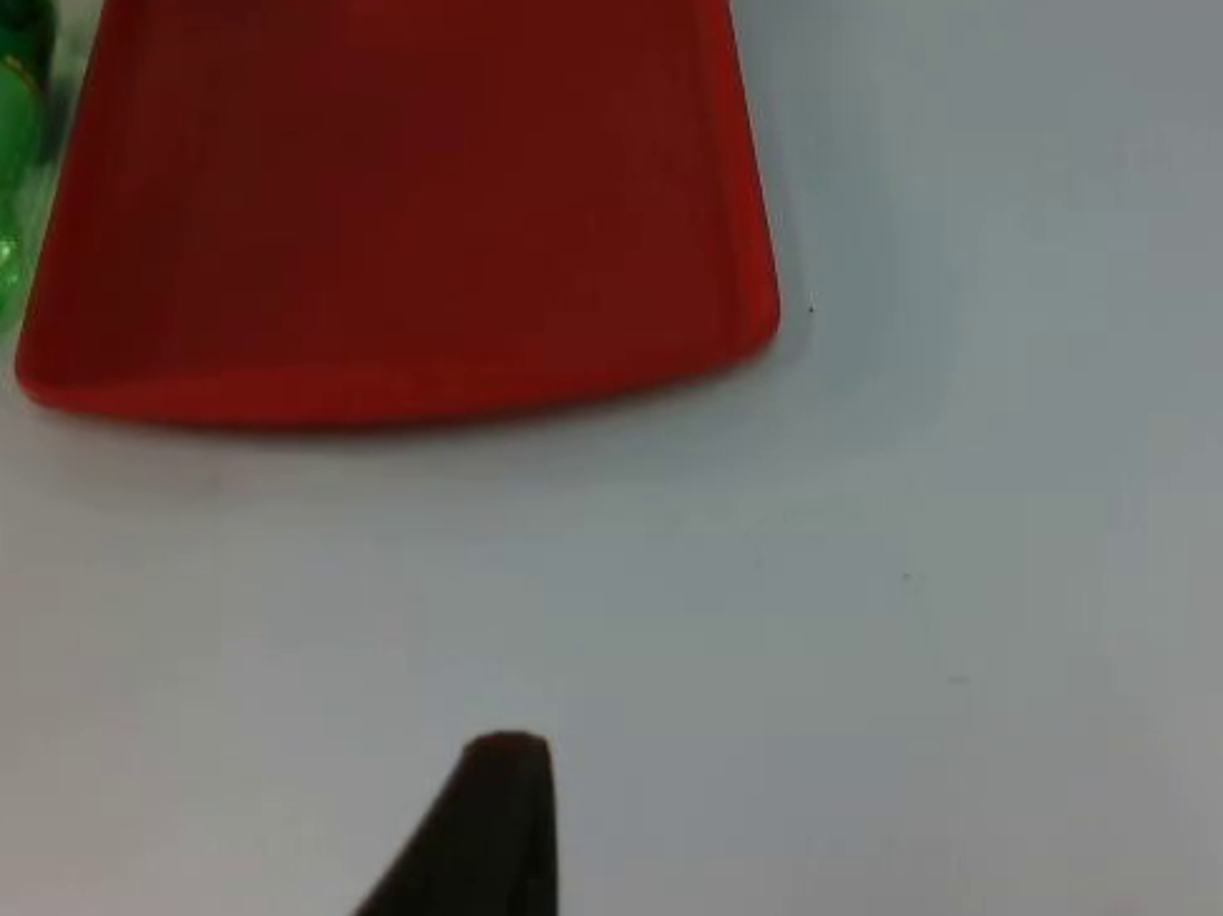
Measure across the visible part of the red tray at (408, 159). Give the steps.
Physical size: about 25.5 cm
Opposite edges: (76, 134), (737, 61)
Size in pixels = sqrt((737 - 76)^2 + (134 - 61)^2) = 665 px
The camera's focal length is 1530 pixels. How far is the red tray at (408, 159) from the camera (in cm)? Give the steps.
Depth = focal length * physical size / size in pixels = 1530 * 25.5 / 665 = 58.7 cm
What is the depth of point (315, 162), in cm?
58.4
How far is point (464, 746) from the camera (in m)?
0.425
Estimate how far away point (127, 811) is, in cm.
41.8
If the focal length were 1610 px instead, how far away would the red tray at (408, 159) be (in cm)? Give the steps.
Depth = focal length * physical size / size in pixels = 1610 * 25.5 / 665 = 61.7 cm
